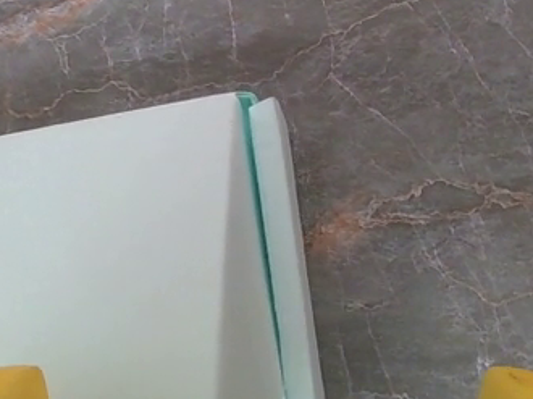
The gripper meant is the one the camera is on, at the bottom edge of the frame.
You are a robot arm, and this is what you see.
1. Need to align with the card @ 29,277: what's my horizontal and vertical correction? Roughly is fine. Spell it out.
Left four centimetres, up zero centimetres
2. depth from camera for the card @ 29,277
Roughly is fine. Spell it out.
Eleven centimetres
